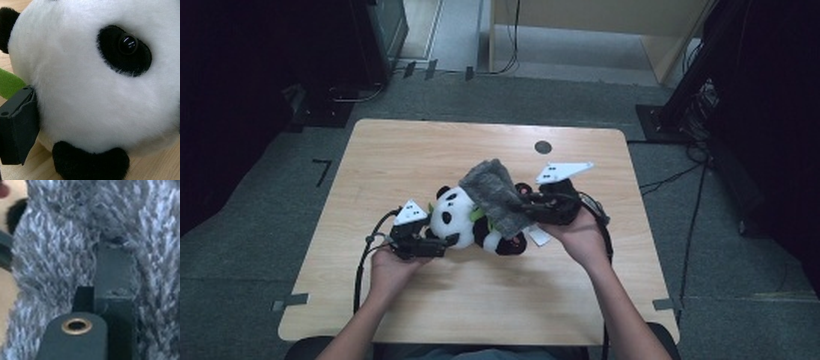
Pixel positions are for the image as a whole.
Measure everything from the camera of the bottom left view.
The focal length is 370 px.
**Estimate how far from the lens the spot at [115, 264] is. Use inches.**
about 3.5 inches

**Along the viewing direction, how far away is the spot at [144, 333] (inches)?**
about 3.5 inches

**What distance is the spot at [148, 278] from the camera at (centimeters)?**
about 8.9 centimeters

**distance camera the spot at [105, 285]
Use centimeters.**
about 8.1 centimeters

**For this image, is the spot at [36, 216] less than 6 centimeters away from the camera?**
no

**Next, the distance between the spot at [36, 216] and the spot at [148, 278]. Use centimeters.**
about 4.2 centimeters

